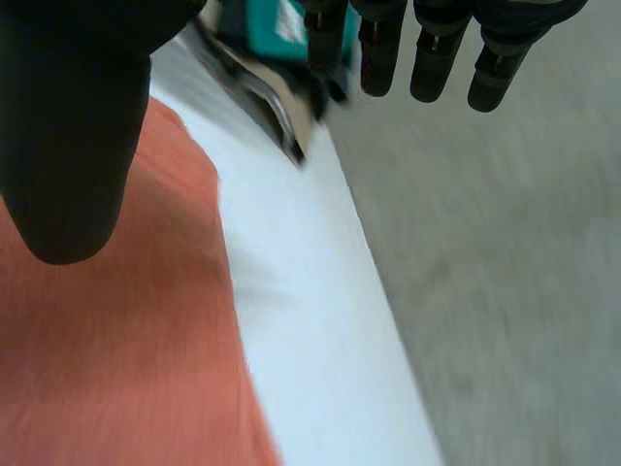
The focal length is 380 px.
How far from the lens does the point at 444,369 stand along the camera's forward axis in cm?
61.5

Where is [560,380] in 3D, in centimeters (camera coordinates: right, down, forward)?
(35.9, 21.3, 53.6)

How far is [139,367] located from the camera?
212 millimetres

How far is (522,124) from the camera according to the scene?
0.640m

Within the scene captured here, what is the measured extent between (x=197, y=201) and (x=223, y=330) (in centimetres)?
10.7

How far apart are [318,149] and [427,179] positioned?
0.680 feet

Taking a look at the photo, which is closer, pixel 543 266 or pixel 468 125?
pixel 543 266

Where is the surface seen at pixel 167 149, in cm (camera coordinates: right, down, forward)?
(-11.2, -6.4, 30.7)

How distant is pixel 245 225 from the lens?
1.220ft

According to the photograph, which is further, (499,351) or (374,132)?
(374,132)

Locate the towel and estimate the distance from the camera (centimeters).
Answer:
(127,340), 21.3 centimeters

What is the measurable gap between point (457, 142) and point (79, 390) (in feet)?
2.226

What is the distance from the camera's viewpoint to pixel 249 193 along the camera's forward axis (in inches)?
15.89

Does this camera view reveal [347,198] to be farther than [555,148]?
Yes

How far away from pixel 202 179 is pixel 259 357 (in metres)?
0.157

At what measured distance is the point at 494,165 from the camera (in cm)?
64.9

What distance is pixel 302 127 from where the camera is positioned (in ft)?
1.716

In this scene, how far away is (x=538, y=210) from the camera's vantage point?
600mm
